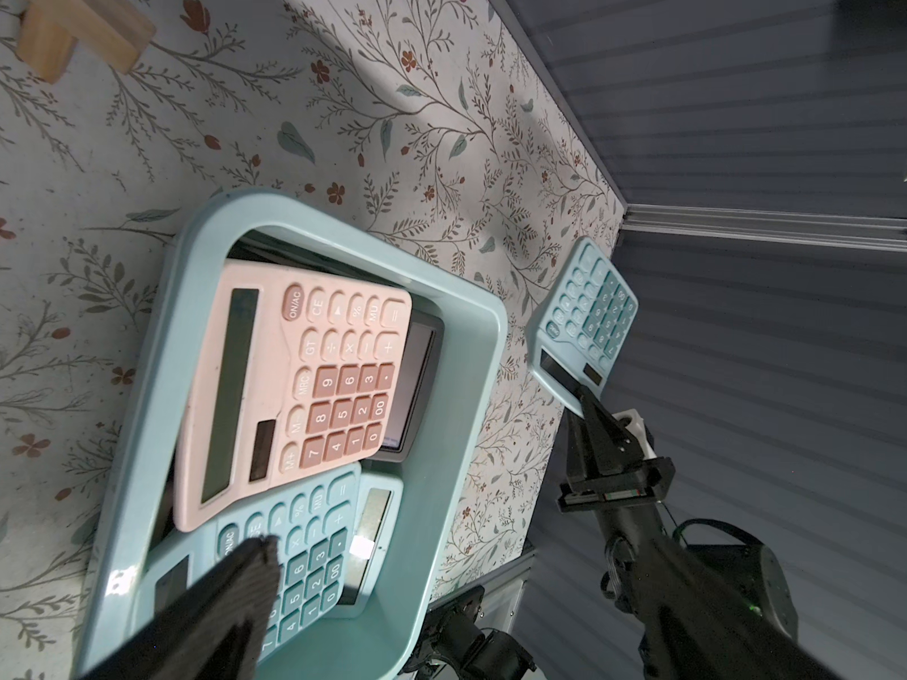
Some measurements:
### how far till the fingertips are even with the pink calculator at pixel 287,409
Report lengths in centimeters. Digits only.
10.9

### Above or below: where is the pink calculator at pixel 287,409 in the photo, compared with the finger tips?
above

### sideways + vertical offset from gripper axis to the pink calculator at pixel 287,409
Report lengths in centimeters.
9.0 to the left, then 3.9 down

